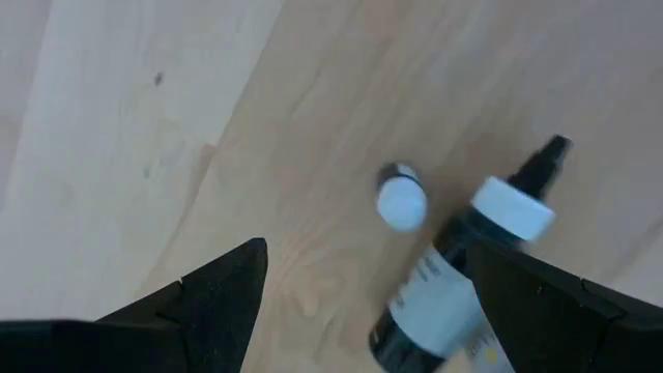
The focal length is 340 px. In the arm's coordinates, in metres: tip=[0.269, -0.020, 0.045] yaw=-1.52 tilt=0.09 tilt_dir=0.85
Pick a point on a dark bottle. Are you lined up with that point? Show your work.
Dark bottle: pixel (429, 321)
Where the gripper would land: (363, 199)
Gap right in the picture ≈ 0.028 m
Gap up in the picture ≈ -0.040 m
Picture right, in the arm's axes = (cos(yaw), sin(yaw)) = (cos(-1.52), sin(-1.52)) = (0.051, -0.999)
Picture up, in the arm's axes = (-sin(yaw), cos(yaw)) = (0.999, 0.051)
Move = gap right × picture right + gap up × picture up = 0.028 × (0.051, -0.999) + (-0.040) × (0.999, 0.051) = (-0.039, -0.030) m
Goal = tip + move = (0.269, -0.020) + (-0.039, -0.030) = (0.230, -0.050) m
Distance to move = √((-0.039)² + (-0.030)²) = 0.049 m
Lined up (within 0.02 m)? 0.049 ≥ 0.02, so no
